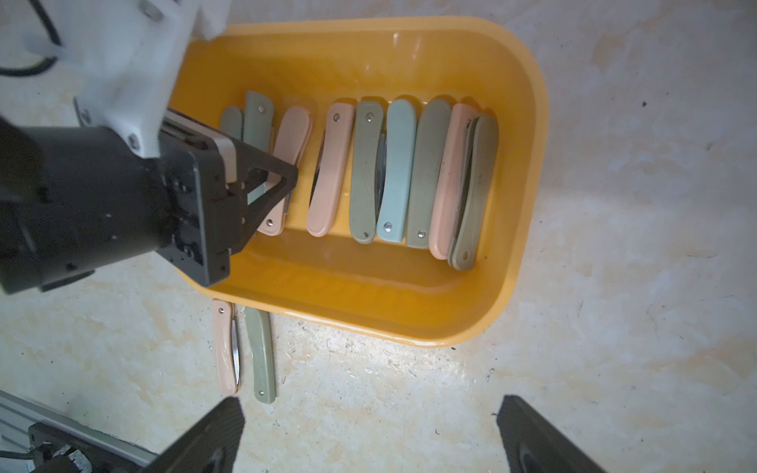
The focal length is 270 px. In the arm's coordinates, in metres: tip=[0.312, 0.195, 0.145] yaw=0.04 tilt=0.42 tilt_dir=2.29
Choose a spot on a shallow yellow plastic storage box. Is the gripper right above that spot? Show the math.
Shallow yellow plastic storage box: pixel (379, 289)
Where the gripper would land: (415, 292)
Error right in the picture ≈ -0.029 m
Error up in the picture ≈ -0.001 m
Picture right, in the arm's axes = (cos(yaw), sin(yaw)) = (cos(0.04), sin(0.04)) = (0.999, 0.040)
Picture up, in the arm's axes = (-sin(yaw), cos(yaw)) = (-0.040, 0.999)
Move = error right * picture right + error up * picture up = -0.029 * (0.999, 0.040) + (-0.001) * (-0.040, 0.999) = (-0.029, -0.002) m
Target = tip + move = (0.312, 0.195) + (-0.029, -0.002) = (0.283, 0.193) m
Distance to move = sqrt((-0.029)^2 + (-0.002)^2) = 0.029 m
Lined up (within 0.02 m)? 0.029 >= 0.02, so no
